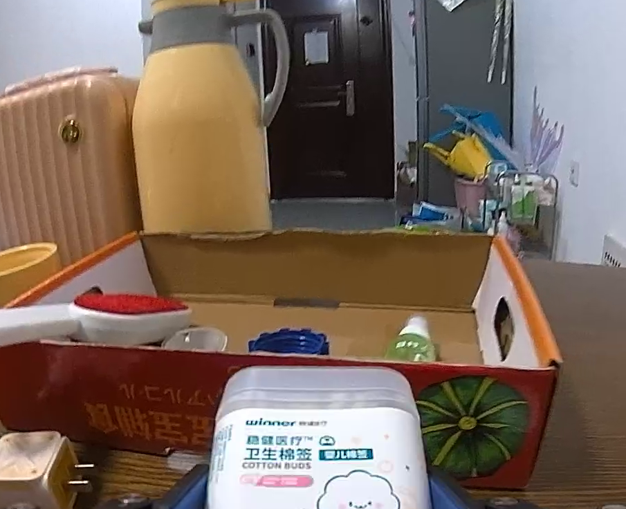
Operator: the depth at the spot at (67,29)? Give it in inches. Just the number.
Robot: 102.7
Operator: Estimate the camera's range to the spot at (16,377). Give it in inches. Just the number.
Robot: 10.4
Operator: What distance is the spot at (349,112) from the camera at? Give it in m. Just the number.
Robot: 4.624
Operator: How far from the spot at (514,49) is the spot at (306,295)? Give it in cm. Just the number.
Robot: 275.0
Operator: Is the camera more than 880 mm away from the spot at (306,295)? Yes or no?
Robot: no
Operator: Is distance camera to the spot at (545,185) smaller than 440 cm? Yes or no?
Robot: yes
